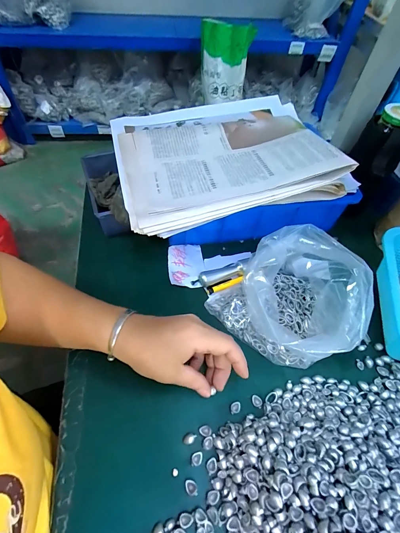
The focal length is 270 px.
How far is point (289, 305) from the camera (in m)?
0.290
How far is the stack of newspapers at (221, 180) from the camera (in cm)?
39.9
